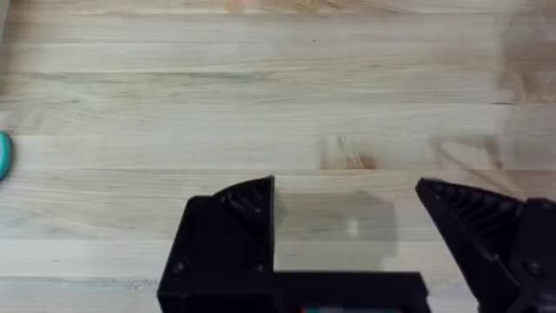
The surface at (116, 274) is 0.000 m above the table.
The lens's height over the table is 0.413 m.
